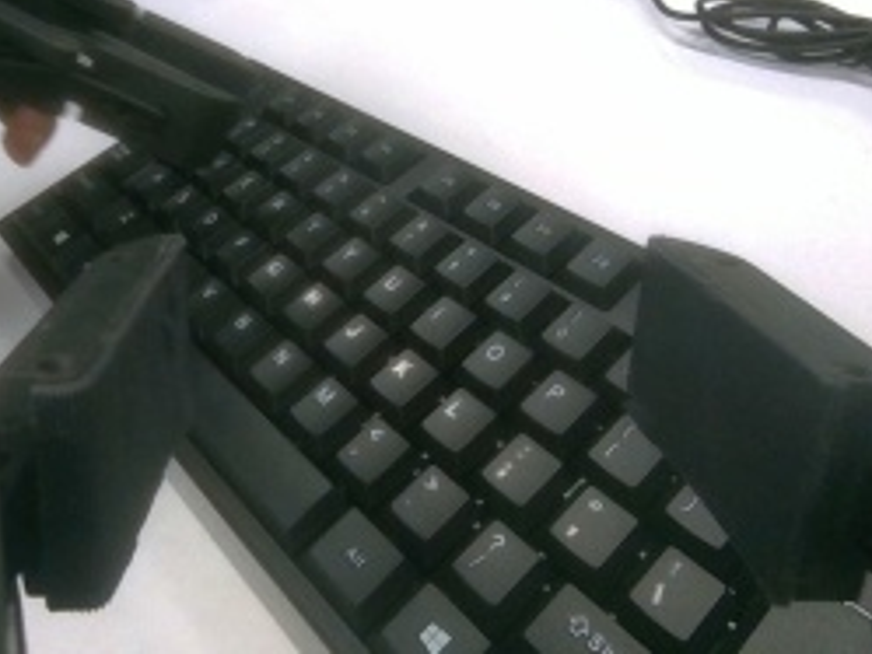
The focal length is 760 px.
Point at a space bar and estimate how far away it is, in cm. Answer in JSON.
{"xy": [288, 494], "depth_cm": 17.4}
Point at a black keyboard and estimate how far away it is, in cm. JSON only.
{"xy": [428, 470], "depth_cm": 16.9}
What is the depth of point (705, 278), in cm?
8.4
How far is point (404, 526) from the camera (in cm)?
16.2
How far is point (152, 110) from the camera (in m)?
0.18
